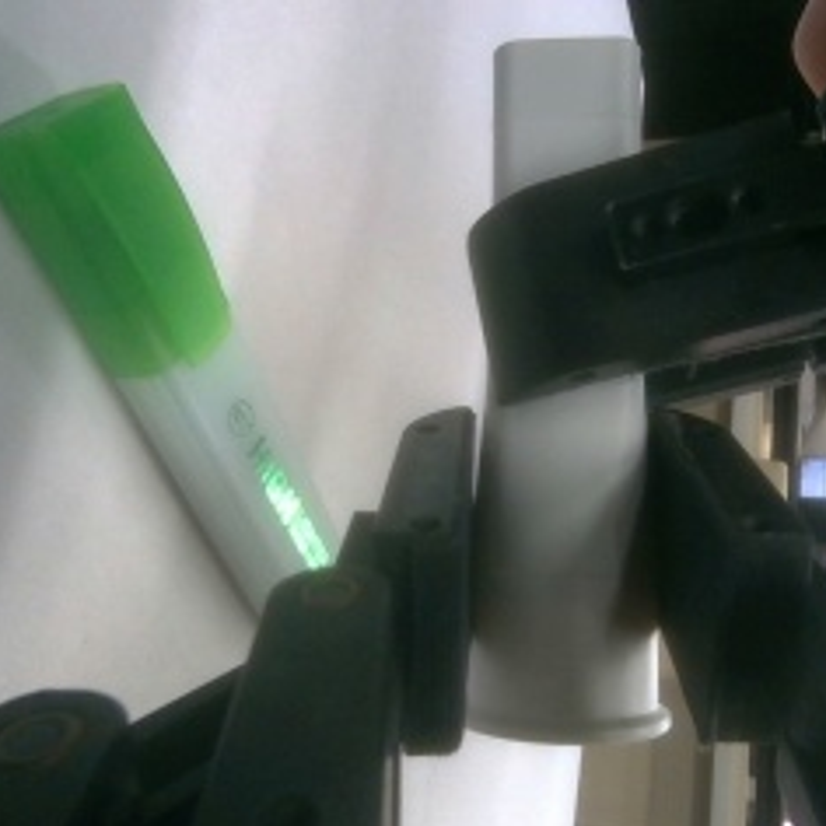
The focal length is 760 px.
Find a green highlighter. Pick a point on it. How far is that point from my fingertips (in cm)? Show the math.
Where the fingertips would meet: at (552, 464), depth: about 11.2 cm
Green highlighter: at (75, 166), depth: about 10.5 cm
Ahead = object depth - fingertip depth = 10.5 - 11.2 = -0.7 cm
Right of the fingertips: about -6.7 cm
Down from the fingertips: about -4.2 cm
Distance = sqrt(ahead^2 + right^2 + down^2) = sqrt((-0.7)^2 + (-6.7)^2 + (-4.2)^2) = 7.9 cm
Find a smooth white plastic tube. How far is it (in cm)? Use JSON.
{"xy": [561, 680], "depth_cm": 7.5}
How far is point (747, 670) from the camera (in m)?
0.065
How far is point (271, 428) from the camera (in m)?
0.148
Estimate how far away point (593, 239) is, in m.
0.072
